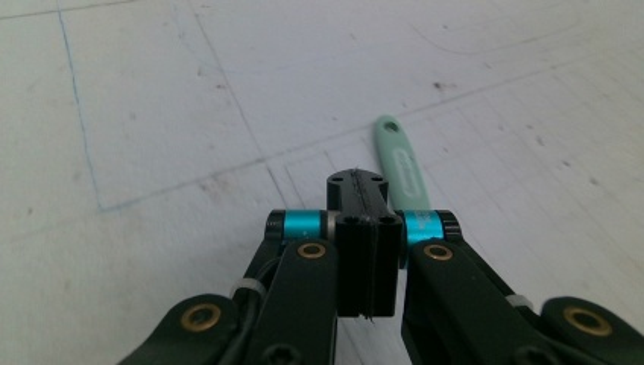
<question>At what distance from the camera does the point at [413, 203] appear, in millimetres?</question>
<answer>Its depth is about 124 mm.</answer>
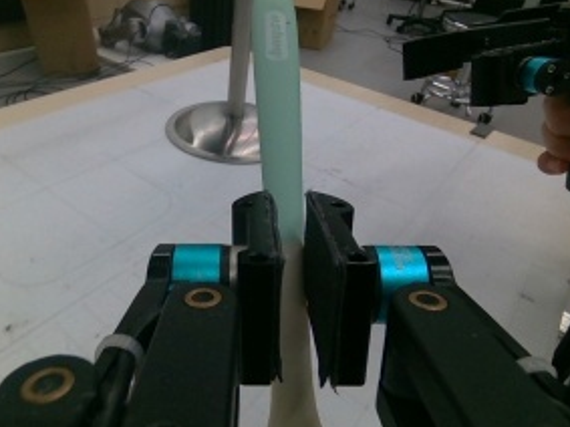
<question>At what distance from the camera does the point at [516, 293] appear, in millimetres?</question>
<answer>Its depth is about 331 mm.</answer>
